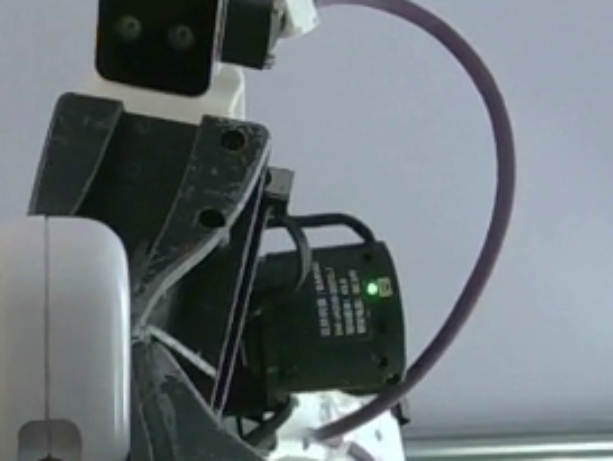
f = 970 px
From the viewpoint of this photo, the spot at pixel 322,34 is 80.8cm away.
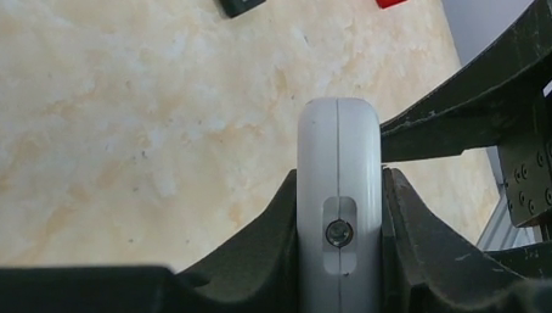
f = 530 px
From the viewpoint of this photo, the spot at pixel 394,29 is 57.3cm away.
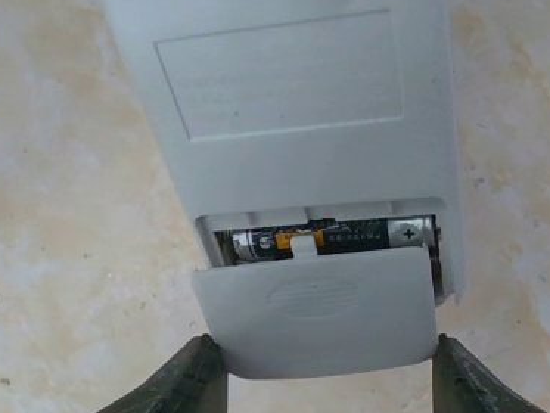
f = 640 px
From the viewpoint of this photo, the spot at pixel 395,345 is 13.2cm away.
